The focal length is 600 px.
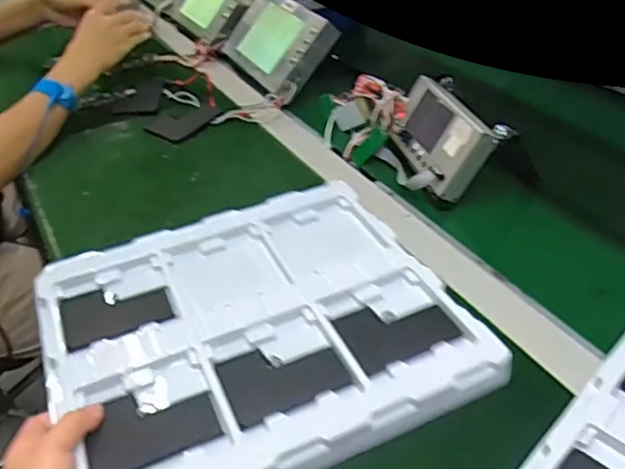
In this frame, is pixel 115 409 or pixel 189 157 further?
pixel 189 157

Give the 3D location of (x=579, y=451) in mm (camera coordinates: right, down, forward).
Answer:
(178, 145, 404)

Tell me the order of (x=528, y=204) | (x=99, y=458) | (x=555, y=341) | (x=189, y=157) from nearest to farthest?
(x=99, y=458) < (x=555, y=341) < (x=528, y=204) < (x=189, y=157)

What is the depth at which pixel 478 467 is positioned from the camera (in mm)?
402

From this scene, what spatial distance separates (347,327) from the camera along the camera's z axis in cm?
49.0

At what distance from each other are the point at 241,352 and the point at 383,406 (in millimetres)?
122

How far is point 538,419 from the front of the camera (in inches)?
16.82

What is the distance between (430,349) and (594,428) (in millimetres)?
123

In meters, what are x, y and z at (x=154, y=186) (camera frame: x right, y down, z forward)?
(-0.185, -0.056, 0.704)

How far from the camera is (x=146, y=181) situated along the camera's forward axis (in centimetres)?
71.3

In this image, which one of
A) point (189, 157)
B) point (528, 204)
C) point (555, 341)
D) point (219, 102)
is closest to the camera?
point (555, 341)

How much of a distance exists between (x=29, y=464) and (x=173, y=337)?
0.456ft

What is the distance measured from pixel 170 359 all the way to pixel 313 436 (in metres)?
0.13

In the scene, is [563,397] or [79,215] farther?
[79,215]

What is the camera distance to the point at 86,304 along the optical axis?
0.53 meters

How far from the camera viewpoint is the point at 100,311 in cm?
52.4

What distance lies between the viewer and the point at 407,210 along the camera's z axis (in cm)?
62.8

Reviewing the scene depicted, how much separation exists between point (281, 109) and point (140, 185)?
21.4 cm

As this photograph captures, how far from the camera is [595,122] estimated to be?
793 mm

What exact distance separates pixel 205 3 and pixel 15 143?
433 millimetres

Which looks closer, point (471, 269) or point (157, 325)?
point (157, 325)

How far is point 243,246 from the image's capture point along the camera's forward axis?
22.76 inches

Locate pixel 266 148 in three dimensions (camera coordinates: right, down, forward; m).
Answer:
(-0.057, -0.107, 0.744)
